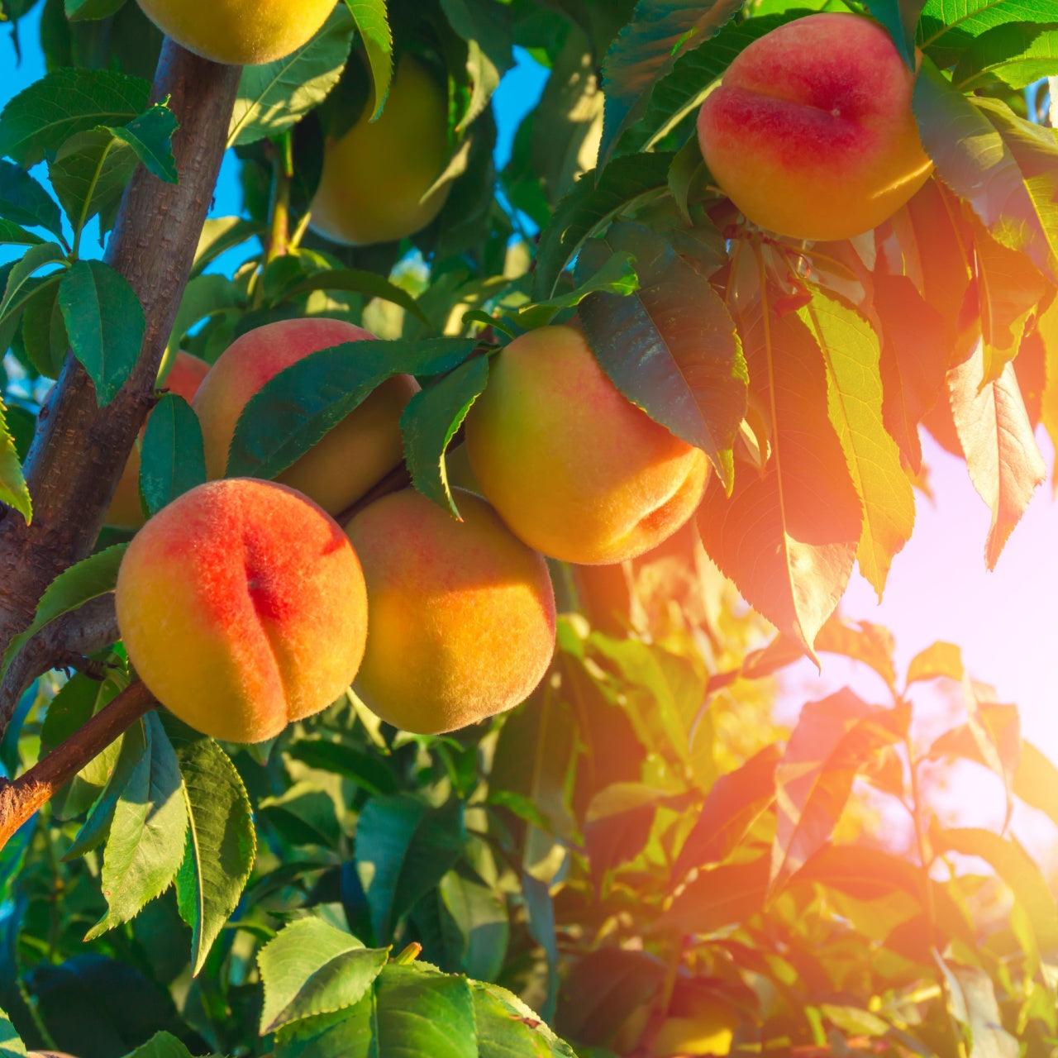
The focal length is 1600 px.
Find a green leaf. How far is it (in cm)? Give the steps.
Pixel: (864, 431)
Opposite edges: (817, 287), (880, 598)
Size in pixels = √((880 − 817)² + (598 − 287)²) = 317 px
Physical size ≈ 9.8 cm
Depth = focal length × physical size ÷ size in pixels = 1600 × 9.8 ÷ 317 = 49.5 cm
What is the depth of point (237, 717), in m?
0.426
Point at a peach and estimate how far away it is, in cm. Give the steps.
Pixel: (244, 607)
Opposite edges: (201, 484), (282, 730)
Size in pixels = √((282 − 201)² + (730 − 484)²) = 259 px
Physical size ≈ 6.8 cm
Depth = focal length × physical size ÷ size in pixels = 1600 × 6.8 ÷ 259 = 42.0 cm
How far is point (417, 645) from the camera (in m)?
0.464
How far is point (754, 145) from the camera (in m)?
0.448
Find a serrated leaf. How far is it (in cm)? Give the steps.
Pixel: (789, 494)
Opposite edges: (786, 316), (805, 650)
Size in pixels = √((805 − 786)² + (650 − 316)²) = 335 px
Physical size ≈ 10.2 cm
Depth = focal length × physical size ÷ size in pixels = 1600 × 10.2 ÷ 335 = 48.7 cm
